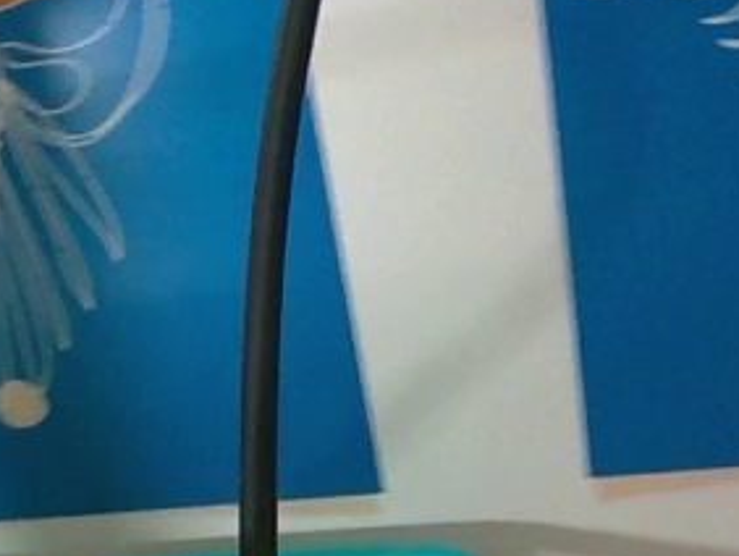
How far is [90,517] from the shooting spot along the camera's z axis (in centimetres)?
67.8

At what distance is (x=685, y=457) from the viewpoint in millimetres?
629

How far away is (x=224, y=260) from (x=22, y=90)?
153mm

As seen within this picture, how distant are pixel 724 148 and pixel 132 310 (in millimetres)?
346

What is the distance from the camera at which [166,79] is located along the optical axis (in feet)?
1.868

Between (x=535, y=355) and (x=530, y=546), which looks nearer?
(x=535, y=355)

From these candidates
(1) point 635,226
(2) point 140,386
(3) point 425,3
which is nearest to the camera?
(3) point 425,3

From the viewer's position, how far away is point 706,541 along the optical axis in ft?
2.126

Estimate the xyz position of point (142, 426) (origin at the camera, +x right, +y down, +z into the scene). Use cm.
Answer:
(-14.6, 9.5, 64.9)

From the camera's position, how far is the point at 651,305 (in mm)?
597

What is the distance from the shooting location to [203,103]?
572mm

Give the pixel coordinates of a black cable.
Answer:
(273,195)

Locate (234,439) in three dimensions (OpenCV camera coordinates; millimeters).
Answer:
(-87, 102, 648)

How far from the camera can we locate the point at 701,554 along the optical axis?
65.1cm

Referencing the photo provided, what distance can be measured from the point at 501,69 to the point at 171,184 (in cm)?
19.5

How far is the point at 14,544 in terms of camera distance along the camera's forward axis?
27.22 inches

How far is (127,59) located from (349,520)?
12.55 inches

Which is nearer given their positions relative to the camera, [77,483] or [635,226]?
[635,226]
